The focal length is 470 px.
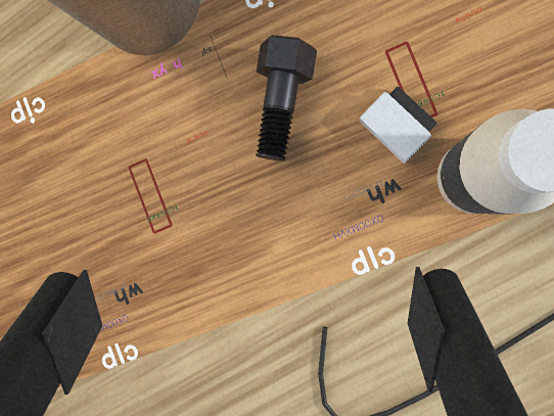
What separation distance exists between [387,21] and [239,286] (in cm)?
19.5

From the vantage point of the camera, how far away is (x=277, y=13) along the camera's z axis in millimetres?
309

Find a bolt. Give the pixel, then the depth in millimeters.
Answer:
(281, 89), 283 millimeters

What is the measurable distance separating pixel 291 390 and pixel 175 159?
17.3 centimetres

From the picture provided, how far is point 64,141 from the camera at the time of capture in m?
0.337

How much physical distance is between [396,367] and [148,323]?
169 mm

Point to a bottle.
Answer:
(517, 162)

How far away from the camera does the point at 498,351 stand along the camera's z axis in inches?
10.95

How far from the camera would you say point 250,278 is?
1.019ft

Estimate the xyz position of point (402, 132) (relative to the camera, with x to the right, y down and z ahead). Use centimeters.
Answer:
(7.5, -4.5, 28.1)

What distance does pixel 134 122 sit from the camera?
327mm

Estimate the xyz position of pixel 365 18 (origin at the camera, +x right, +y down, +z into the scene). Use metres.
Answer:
(0.056, -0.120, 0.298)

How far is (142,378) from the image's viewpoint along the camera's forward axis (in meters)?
0.325

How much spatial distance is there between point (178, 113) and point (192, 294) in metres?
0.123

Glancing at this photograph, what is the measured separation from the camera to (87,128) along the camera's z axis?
0.334 m

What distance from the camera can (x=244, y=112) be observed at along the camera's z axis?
0.313 meters

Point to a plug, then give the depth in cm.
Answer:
[399,123], 28.1 cm
